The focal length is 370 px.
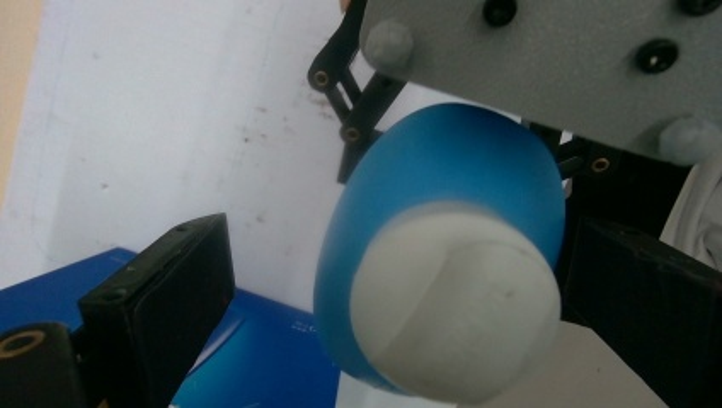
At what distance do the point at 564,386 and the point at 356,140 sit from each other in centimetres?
39.6

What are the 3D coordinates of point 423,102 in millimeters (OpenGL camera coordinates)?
(56, 92, -335)

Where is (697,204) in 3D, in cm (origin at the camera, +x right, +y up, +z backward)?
(33.3, 0.0, -36.4)

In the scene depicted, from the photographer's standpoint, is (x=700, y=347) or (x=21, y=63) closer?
(x=700, y=347)

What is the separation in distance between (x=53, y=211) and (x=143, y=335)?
0.392 meters

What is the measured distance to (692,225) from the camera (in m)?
0.367

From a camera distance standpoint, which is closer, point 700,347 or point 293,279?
point 700,347

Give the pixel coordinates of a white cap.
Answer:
(455,310)

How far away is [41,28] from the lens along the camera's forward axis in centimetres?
33.5

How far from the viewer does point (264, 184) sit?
35.4 cm

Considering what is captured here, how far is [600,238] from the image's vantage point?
0.328ft

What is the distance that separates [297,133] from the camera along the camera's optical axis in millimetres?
345

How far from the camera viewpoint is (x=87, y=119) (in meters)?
0.349

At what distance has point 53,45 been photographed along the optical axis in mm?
337

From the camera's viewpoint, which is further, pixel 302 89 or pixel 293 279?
pixel 293 279

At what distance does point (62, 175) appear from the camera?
1.177ft

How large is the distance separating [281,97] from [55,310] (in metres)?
0.237

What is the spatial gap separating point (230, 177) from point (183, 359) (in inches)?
11.15
